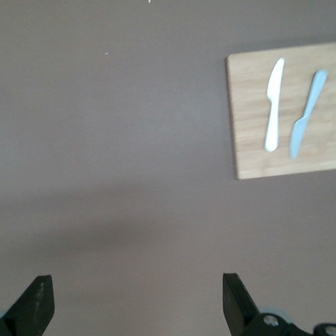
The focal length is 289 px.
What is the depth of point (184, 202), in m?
0.578
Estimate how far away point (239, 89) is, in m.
0.547
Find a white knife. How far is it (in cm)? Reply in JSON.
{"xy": [274, 105], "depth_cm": 55.1}
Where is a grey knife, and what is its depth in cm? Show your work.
Position in the image: (306, 114)
Opposite edges: (290, 155), (322, 70)
Size in pixels = √((322 - 290)² + (155 - 70)²) = 91 px
Actual size ≈ 17.3 cm
Depth = focal length · actual size / size in pixels = 289 · 17.3 / 91 = 54.9 cm
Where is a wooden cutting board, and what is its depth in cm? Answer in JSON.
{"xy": [312, 154], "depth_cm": 56.3}
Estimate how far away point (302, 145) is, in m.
0.561
